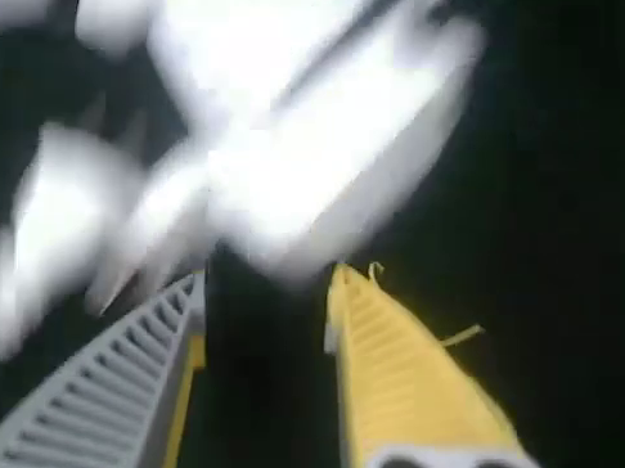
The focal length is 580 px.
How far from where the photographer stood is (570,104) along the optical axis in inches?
5.43

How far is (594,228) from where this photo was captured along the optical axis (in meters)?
0.137

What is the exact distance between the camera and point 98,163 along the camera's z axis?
14.1cm

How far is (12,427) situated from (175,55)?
0.301ft

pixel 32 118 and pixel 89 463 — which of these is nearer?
pixel 89 463

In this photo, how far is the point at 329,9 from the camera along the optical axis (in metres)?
0.139

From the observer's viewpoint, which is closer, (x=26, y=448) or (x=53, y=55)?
(x=26, y=448)

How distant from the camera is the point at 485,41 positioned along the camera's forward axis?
0.139 m

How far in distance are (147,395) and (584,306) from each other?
9.8cm

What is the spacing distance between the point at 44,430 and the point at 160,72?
0.290 ft

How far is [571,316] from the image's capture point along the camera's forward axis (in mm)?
136

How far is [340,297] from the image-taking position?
0.405 ft

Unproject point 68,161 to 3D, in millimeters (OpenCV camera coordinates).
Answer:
(-60, -18, 141)

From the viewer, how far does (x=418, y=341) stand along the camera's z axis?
0.354 feet

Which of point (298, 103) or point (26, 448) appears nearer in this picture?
point (26, 448)

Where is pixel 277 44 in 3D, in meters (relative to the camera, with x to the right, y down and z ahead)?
(-0.009, -0.046, 0.140)

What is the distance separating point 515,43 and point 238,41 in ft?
0.214

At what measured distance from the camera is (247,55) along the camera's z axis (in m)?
0.140

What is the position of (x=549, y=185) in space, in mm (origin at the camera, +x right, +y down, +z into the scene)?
(55, -11, 139)

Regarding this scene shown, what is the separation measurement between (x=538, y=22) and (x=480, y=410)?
93mm

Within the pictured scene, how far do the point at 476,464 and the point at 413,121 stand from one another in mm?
84
